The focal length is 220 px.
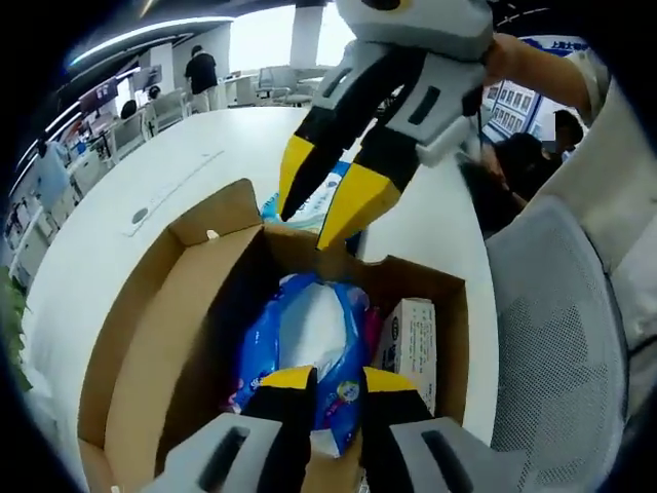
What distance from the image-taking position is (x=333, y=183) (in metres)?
0.26

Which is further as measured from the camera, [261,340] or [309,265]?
[309,265]

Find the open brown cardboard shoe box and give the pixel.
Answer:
(144, 338)

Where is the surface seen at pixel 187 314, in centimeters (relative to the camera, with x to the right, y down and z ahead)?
(-9.8, 3.0, 11.3)

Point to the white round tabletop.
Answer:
(175,171)

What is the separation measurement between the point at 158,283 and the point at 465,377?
0.955 feet

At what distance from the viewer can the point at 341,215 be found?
9.7cm

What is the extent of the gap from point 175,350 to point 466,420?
0.25 meters

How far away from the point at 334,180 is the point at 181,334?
24.2cm

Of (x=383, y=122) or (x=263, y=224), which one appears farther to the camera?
(x=263, y=224)

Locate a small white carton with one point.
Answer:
(409,344)

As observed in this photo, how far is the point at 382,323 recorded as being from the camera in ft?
0.56

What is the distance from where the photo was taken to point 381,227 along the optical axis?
0.28 metres

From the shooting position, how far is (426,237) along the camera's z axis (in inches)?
11.20

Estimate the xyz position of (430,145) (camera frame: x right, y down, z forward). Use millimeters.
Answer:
(40, -53, 76)

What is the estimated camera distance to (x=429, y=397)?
0.11m

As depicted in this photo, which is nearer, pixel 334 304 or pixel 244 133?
pixel 334 304

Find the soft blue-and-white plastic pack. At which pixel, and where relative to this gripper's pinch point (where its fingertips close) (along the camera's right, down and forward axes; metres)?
[309,334], offset (-0.017, -0.005, 0.019)

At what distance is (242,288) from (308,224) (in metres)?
0.11

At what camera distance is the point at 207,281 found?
0.13 metres

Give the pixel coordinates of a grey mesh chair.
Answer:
[554, 338]

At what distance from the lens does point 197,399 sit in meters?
0.09
